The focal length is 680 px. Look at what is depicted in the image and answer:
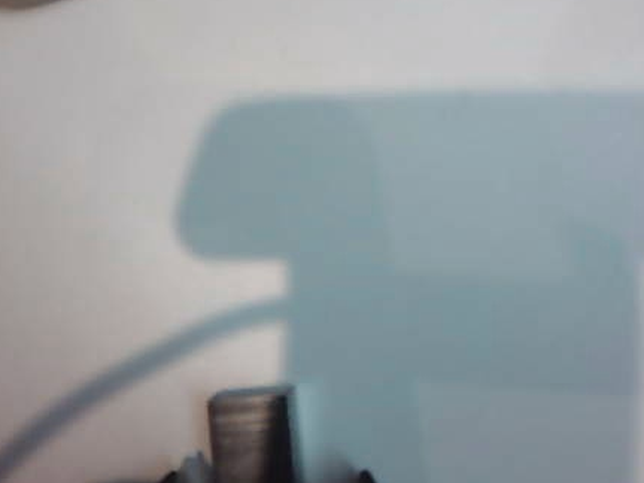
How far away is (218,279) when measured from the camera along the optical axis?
0.350 ft

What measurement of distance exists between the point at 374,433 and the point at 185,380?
3.1 centimetres

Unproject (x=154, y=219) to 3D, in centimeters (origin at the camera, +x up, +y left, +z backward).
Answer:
(0.3, 2.6, -10.7)

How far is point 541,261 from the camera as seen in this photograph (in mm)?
103

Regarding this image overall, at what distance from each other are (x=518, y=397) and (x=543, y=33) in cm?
5.6

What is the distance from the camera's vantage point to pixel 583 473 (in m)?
0.104

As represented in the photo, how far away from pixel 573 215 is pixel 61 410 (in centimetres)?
8.5

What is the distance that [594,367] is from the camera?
0.103 meters

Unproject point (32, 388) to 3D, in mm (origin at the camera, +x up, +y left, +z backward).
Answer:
(-23, 46, -109)

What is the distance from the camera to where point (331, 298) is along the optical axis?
0.347ft

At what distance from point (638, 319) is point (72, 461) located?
9.1 cm

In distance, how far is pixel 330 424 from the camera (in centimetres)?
10.6

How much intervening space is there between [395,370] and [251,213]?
0.109 feet

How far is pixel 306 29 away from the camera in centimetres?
10.5

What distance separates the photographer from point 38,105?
0.354 feet

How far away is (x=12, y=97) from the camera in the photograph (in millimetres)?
108

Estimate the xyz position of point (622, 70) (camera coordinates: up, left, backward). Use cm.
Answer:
(2.6, -4.5, -10.2)

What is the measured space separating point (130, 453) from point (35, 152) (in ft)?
0.164
